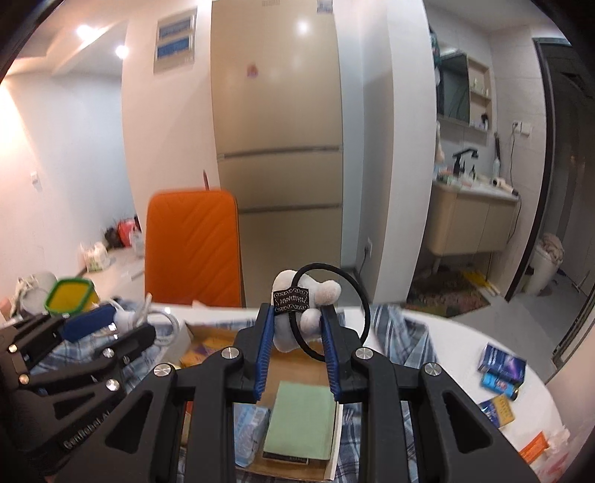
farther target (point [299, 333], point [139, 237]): point [139, 237]
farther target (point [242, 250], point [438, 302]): point [438, 302]
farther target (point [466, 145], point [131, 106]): point [466, 145]
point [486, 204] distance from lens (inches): 39
